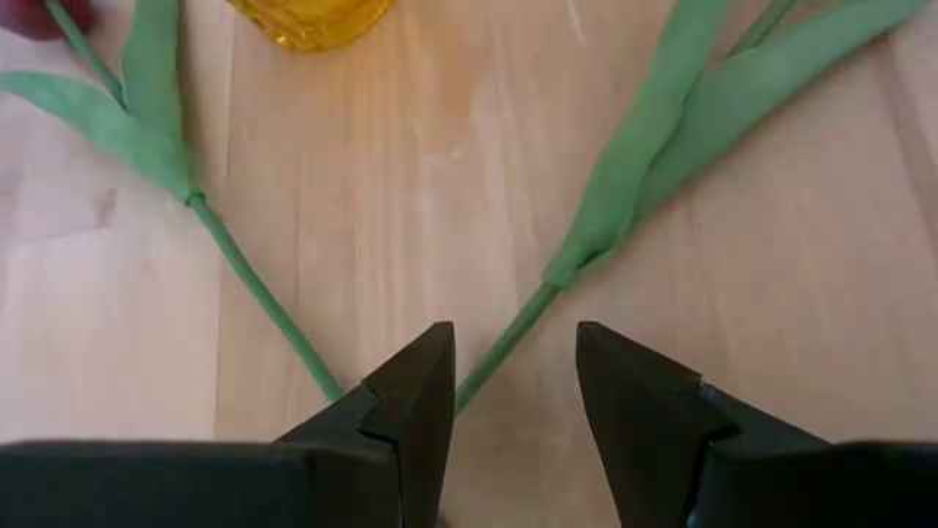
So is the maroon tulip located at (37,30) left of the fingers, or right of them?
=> left
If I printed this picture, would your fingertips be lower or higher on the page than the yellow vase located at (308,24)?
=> Lower.
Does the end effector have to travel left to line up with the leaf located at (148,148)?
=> Yes.
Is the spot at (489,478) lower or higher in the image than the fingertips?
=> Lower.
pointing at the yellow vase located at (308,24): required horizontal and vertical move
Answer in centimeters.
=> 6.2 to the left and 7.7 up
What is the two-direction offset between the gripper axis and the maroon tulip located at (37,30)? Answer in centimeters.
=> 18.3 to the left and 8.0 up
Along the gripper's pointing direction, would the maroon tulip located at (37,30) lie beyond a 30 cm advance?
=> No.
